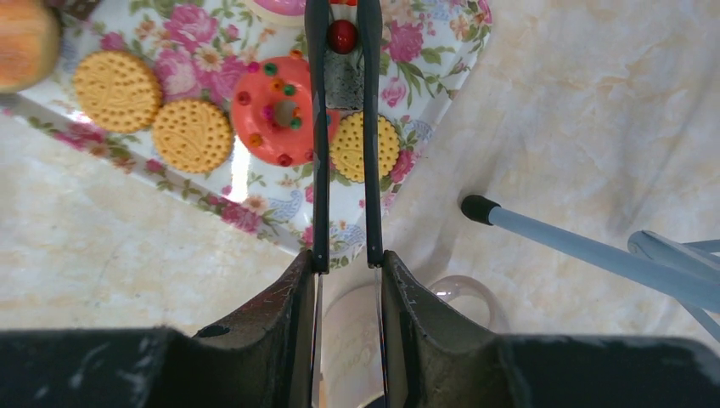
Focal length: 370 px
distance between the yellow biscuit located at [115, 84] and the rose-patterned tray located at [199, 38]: 57 mm.
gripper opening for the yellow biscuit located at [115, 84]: 49 mm.
